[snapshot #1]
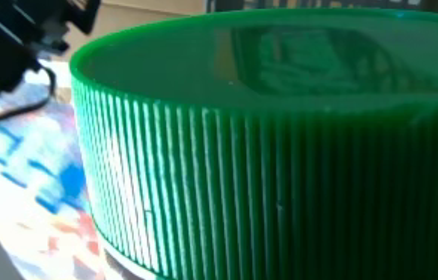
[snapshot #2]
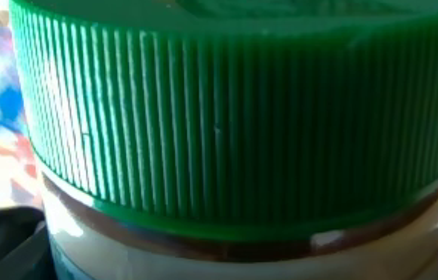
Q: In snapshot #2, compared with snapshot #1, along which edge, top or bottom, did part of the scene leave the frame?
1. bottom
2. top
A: 2. top
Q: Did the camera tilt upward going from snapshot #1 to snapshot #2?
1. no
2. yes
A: 1. no
